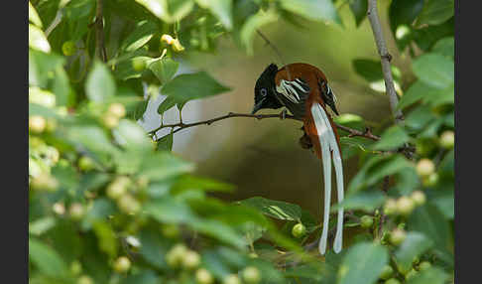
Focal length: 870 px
For the thin twig near (x=262, y=116), the width is 0.4 centimetres.
Looking through the camera, the thin twig near (x=262, y=116) is about 76.9 centimetres away.
The bird lies at roughly 82.2 centimetres from the camera.
